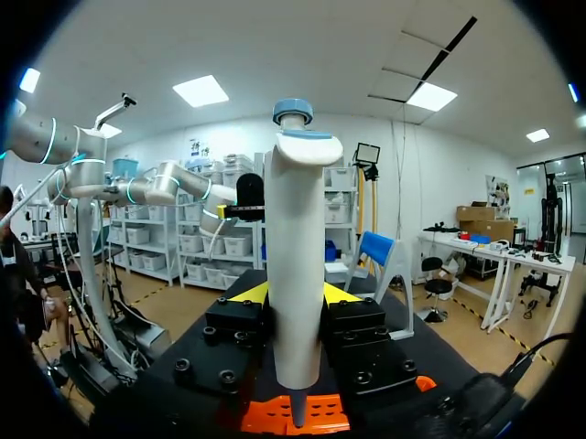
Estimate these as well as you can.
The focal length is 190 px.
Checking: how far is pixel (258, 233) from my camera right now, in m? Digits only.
2.23
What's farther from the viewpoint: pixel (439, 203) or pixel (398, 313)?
pixel (439, 203)
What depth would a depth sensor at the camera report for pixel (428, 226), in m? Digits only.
2.64
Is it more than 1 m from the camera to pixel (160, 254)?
yes
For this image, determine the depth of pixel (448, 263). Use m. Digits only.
2.41
